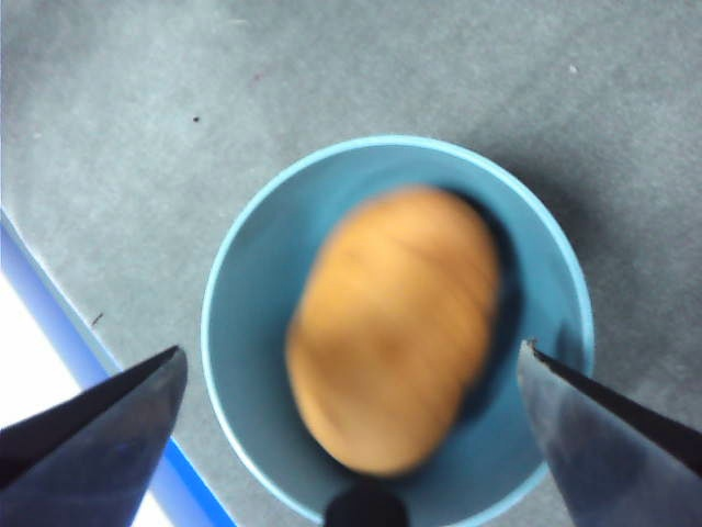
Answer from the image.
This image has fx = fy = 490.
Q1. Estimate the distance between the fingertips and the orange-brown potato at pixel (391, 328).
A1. 0.8 inches

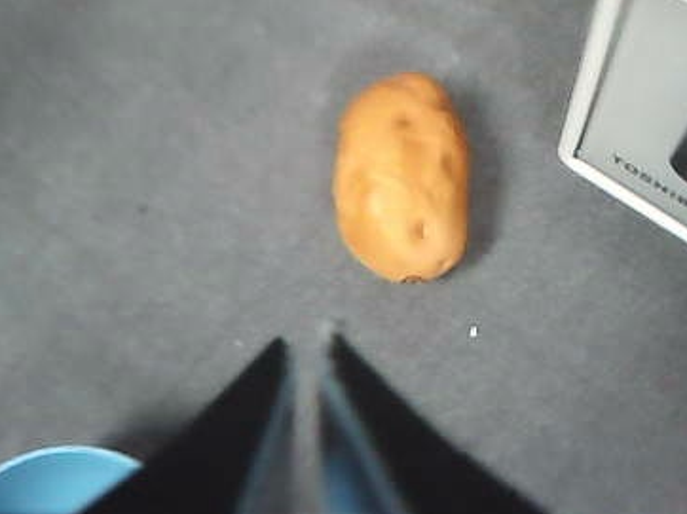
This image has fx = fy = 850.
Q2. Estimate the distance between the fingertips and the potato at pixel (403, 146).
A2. 9.0 inches

